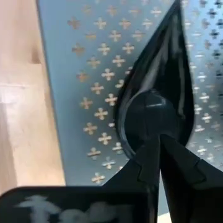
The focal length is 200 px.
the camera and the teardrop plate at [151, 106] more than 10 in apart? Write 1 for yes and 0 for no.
0

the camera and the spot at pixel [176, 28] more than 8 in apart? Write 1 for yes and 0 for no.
0

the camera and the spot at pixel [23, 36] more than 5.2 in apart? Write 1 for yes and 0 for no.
1

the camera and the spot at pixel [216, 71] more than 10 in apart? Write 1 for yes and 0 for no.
0

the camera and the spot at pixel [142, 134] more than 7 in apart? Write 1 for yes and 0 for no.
0

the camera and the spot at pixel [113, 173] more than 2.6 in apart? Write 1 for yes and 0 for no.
1

